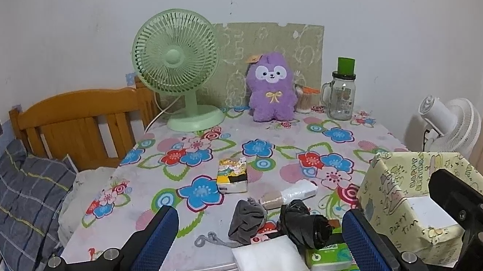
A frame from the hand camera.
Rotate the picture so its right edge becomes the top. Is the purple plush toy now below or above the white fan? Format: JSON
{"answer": "below"}

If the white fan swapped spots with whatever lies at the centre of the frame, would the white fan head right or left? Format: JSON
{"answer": "left"}

